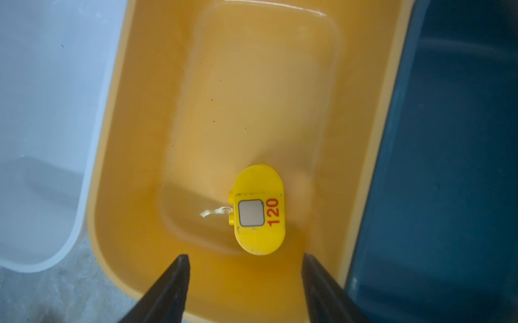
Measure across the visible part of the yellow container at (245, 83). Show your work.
Physical size: about 16.1 cm
Opposite edges: (104, 120), (371, 175)
Size in the image = sqrt((371 - 104)^2 + (175 - 120)^2) = 273 px
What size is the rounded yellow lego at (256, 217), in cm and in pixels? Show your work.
Physical size: about 6.3 cm
Opposite edges: (255, 165), (258, 254)
Size in the image = sqrt((258 - 255)^2 + (254 - 165)^2) = 89 px
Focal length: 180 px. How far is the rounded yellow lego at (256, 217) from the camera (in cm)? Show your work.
Depth = focal length * physical size / size in the image = 180 * 6.3 / 89 = 12.7 cm
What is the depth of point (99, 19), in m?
0.18
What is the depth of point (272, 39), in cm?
16.3
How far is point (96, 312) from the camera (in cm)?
19.2
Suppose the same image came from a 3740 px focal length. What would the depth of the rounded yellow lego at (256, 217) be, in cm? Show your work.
Depth = focal length * physical size / size in the image = 3740 * 6.3 / 89 = 264.7 cm
